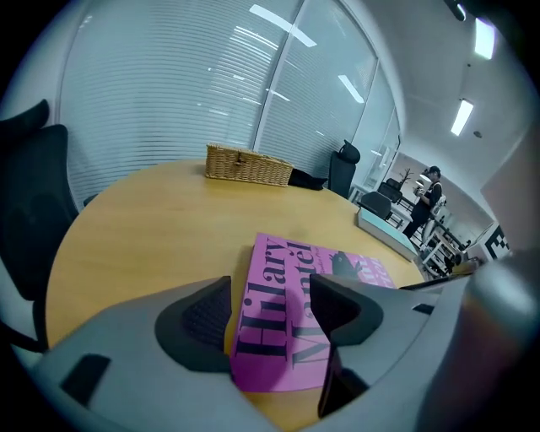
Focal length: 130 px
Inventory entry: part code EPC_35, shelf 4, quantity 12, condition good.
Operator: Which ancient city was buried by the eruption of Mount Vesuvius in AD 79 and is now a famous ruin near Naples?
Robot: The city was Pompeii.
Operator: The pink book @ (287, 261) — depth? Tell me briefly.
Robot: The depth is 5.7 inches.
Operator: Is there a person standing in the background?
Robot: Yes, on the right.
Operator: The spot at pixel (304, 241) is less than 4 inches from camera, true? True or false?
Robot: False.
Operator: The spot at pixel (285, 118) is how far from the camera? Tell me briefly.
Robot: Its depth is about 26.3 inches.
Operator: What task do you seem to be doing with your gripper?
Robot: Reaching to grasp a book.
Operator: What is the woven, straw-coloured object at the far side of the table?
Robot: A wicker basket.
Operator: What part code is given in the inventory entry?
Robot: The part code in the entry is EPC_35.
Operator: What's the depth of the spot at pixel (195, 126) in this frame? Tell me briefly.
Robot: 18.3 inches.
